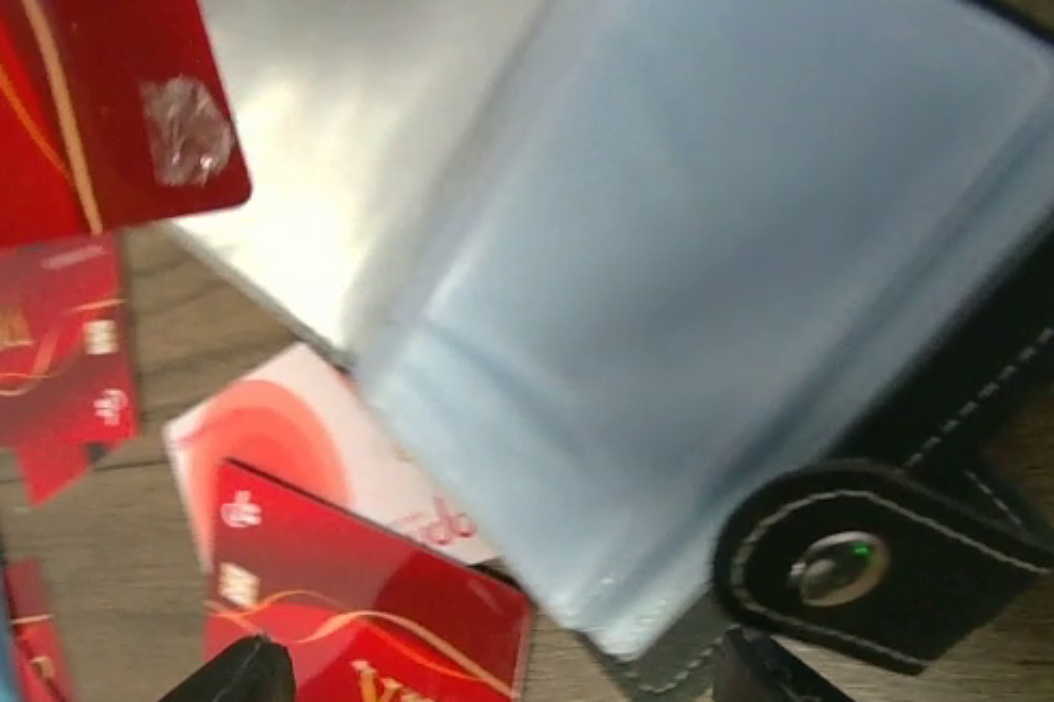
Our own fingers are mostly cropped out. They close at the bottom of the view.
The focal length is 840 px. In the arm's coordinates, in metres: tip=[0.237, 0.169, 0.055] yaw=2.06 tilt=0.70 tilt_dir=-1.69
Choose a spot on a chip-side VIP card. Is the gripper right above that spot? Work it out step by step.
Chip-side VIP card: pixel (48, 308)
Where the gripper would land: (633, 612)
Error right in the picture ≈ -0.180 m
Error up in the picture ≈ 0.048 m
Picture right, in the arm's axes = (cos(yaw), sin(yaw)) = (cos(2.06), sin(2.06)) = (-0.470, 0.883)
Picture up, in the arm's axes = (-sin(yaw), cos(yaw)) = (-0.883, -0.470)
Move = error right * picture right + error up * picture up = -0.180 * (-0.470, 0.883) + 0.048 * (-0.883, -0.470) = (0.042, -0.181) m
New position = tip + move = (0.237, 0.169) + (0.042, -0.181) = (0.279, -0.012) m
Length of the move = sqrt(0.042^2 + (-0.181)^2) = 0.186 m
Lined up (within 0.02 m)? 0.186 >= 0.02, so no
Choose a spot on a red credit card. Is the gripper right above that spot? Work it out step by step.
Red credit card: pixel (406, 643)
Where the gripper would land: (633, 612)
Error right in the picture ≈ -0.053 m
Error up in the picture ≈ -0.019 m
Picture right, in the arm's axes = (cos(yaw), sin(yaw)) = (cos(2.06), sin(2.06)) = (-0.470, 0.883)
Picture up, in the arm's axes = (-sin(yaw), cos(yaw)) = (-0.883, -0.470)
Move = error right * picture right + error up * picture up = -0.053 * (-0.470, 0.883) + (-0.019) * (-0.883, -0.470) = (0.042, -0.038) m
New position = tip + move = (0.237, 0.169) + (0.042, -0.038) = (0.279, 0.131) m
Length of the move = sqrt(0.042^2 + (-0.038)^2) = 0.057 m
Lined up (within 0.02 m)? 0.057 >= 0.02, so no
